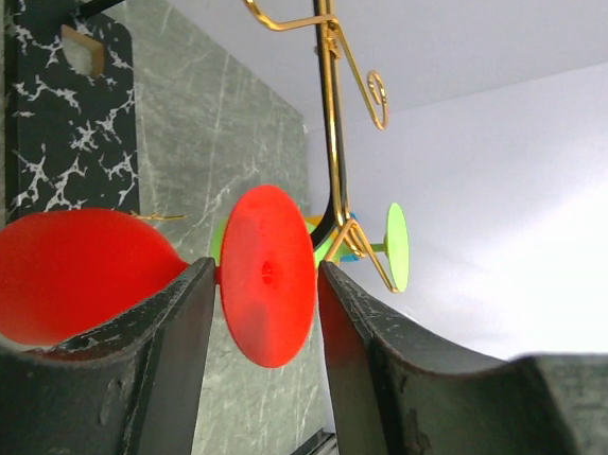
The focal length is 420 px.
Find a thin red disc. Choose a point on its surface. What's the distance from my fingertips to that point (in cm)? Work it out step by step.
Where the fingertips would meet: at (273, 266), depth ≈ 14.9 cm
Thin red disc: at (266, 252), depth ≈ 17.4 cm
Forward = object depth - fingertip depth = 17.4 - 14.9 = 2.5 cm
Right of the fingertips ≈ -0.2 cm
Down from the fingertips ≈ -0.2 cm
Straight-line distance = sqrt(forward^2 + right^2 + down^2) = sqrt(2.5^2 + (-0.2)^2 + (-0.2)^2) = 2.5 cm
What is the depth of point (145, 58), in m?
0.536
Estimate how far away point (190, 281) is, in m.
0.113
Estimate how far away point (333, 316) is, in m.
0.095
